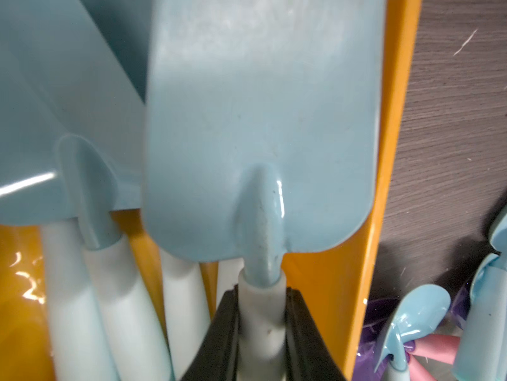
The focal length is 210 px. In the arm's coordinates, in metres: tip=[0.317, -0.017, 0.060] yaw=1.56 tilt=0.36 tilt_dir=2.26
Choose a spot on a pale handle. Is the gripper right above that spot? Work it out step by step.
Pale handle: at (82, 359)
Going straight down, the gripper lands at: (258, 303)
Error right in the image ≈ -0.077 m
Error up in the image ≈ -0.020 m
Image right, in the arm's axes = (cos(yaw), sin(yaw)) = (cos(1.56), sin(1.56)) = (0.011, 1.000)
Image up, in the arm's axes = (-sin(yaw), cos(yaw)) = (-1.000, 0.011)
Move = error right × image right + error up × image up = -0.077 × (0.011, 1.000) + (-0.020) × (-1.000, 0.011) = (0.019, -0.077) m
New position = tip + move = (0.317, -0.017) + (0.019, -0.077) = (0.336, -0.094) m
Length of the move = √(0.019² + (-0.077)²) = 0.079 m
Lined up (within 0.02 m)? 0.079 ≥ 0.02, so no
